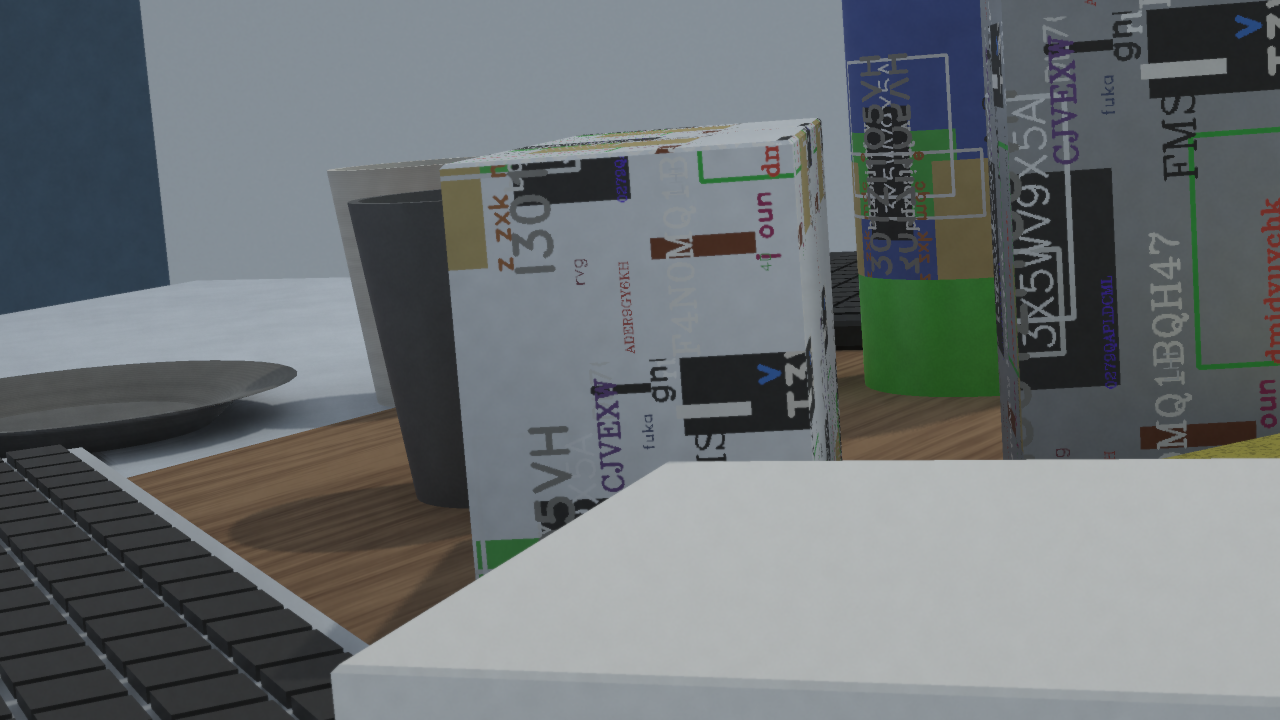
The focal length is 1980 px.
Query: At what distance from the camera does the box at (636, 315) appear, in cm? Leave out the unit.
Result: 36.0
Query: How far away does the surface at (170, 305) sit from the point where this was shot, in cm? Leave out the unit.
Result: 122.3
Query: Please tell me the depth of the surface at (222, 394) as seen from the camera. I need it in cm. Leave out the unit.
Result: 75.2
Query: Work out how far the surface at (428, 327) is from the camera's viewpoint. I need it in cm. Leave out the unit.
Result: 53.4
